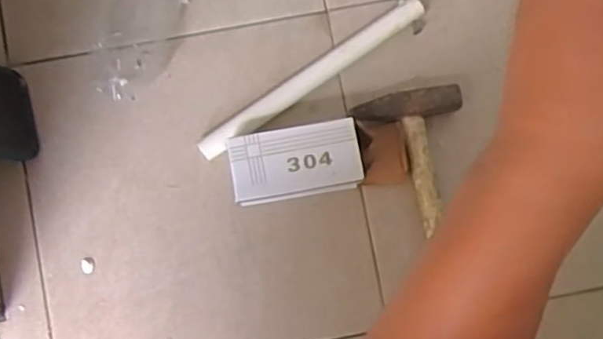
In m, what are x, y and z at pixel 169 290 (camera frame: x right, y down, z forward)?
(-0.118, 0.109, 0.558)

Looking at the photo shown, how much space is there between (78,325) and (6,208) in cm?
12.3

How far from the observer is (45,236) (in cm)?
56.0

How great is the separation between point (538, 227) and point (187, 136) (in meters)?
0.40

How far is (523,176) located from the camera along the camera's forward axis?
22.7cm

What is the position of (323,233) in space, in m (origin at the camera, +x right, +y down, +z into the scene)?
(0.020, 0.058, 0.568)

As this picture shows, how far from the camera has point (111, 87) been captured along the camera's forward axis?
1.782 feet

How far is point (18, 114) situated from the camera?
0.55 meters

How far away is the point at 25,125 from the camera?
0.56 metres

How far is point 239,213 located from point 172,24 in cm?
18.3

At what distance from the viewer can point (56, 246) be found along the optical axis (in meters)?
0.56

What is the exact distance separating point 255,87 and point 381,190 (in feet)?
0.49

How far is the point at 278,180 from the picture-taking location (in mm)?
522

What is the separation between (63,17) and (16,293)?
0.830 ft

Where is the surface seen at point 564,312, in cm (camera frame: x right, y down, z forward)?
(23.4, 12.8, 56.0)

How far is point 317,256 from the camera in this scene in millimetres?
567

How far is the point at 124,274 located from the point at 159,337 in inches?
2.56

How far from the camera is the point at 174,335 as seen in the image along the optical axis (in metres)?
0.55

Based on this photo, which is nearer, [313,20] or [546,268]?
[546,268]

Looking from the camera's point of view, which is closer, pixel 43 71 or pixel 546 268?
pixel 546 268
